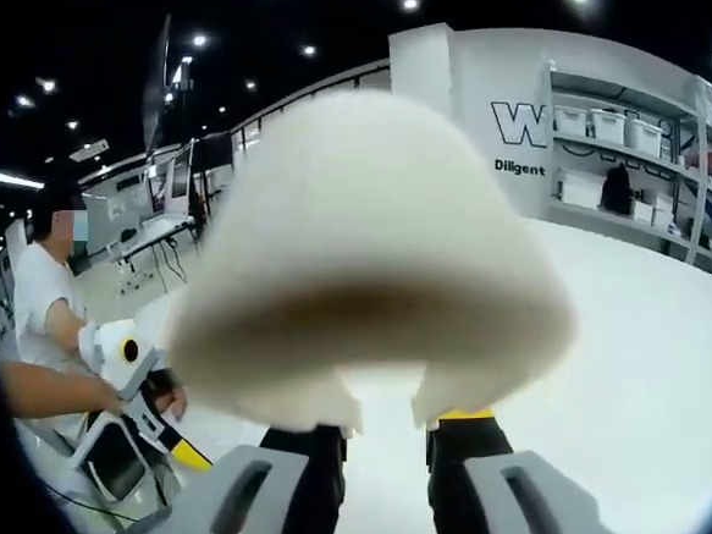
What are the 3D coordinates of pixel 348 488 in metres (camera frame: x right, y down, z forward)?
(-0.012, 0.183, 0.156)

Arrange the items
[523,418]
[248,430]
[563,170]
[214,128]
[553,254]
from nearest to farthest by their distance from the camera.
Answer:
[523,418] → [248,430] → [553,254] → [563,170] → [214,128]

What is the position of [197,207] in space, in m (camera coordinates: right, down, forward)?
(-0.576, -0.216, 0.784)

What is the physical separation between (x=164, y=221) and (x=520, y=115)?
281.6 centimetres

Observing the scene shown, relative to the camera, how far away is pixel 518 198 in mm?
2139

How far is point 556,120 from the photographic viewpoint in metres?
1.278

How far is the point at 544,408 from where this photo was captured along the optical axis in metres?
0.186

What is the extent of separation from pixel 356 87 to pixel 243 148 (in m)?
3.385

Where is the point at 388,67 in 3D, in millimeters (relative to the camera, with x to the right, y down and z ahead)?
(370, -2744, 2743)

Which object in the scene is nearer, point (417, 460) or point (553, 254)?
point (417, 460)

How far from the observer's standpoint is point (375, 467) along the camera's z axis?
0.174m

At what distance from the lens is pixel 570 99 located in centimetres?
133.8

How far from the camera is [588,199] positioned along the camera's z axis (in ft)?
4.415

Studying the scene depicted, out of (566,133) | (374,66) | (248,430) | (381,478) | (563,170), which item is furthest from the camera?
(374,66)

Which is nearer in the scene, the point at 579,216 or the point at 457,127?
the point at 579,216

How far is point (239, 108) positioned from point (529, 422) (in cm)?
588.4

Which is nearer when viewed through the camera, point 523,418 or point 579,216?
point 523,418

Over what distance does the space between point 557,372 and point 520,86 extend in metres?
2.731

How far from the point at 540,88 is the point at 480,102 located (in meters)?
0.670

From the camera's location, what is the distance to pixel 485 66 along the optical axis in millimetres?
1776

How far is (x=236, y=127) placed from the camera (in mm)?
5017

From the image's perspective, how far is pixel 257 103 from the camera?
164.47 inches

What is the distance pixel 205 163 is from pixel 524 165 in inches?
123.26
